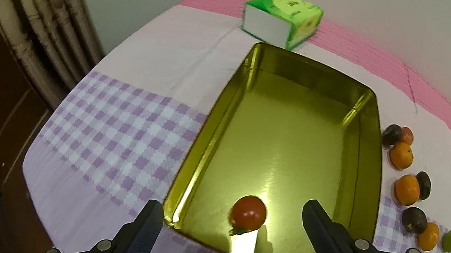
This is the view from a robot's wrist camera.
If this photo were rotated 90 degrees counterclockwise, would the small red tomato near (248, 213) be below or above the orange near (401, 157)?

below

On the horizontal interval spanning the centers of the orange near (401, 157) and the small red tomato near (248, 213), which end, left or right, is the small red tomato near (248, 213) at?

left

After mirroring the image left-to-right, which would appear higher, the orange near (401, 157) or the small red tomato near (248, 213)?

the orange

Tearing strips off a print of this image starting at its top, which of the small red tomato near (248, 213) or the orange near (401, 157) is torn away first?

the orange

